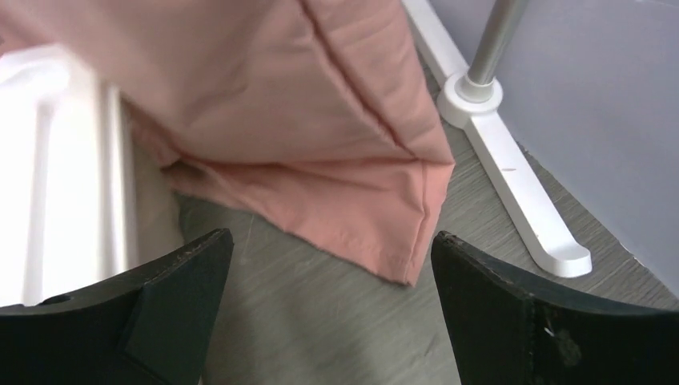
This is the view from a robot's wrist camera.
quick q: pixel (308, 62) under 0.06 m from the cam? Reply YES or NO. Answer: NO
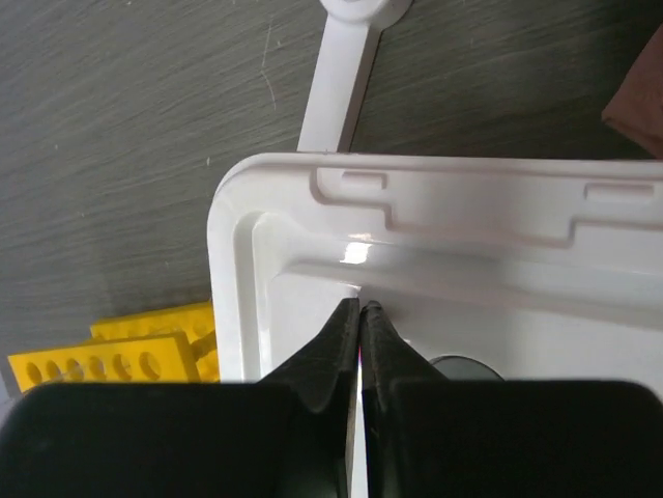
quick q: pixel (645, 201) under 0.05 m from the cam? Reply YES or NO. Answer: NO
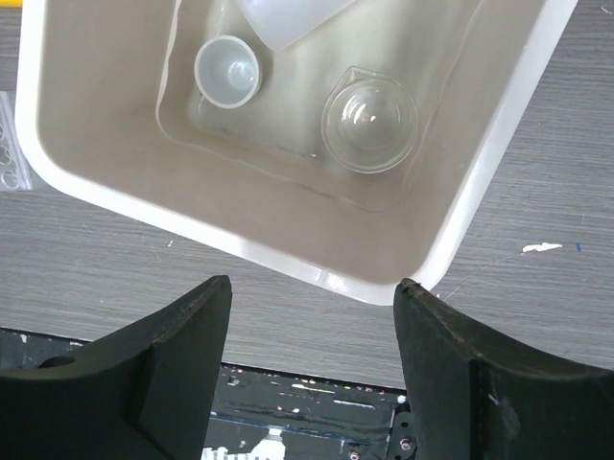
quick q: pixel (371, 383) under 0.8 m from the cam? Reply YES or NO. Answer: YES
